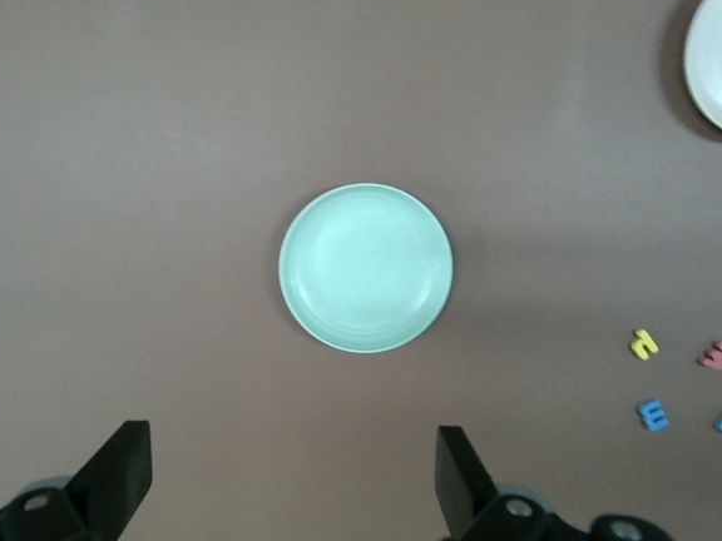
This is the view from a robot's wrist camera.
How do I reposition the tool tip sideways and up or down so it's aimed at the green plate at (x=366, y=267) (m)? Round it. 0.06 m right and 0.02 m up
At what distance from the camera does the green plate appear (m)? Round it. ~0.58 m
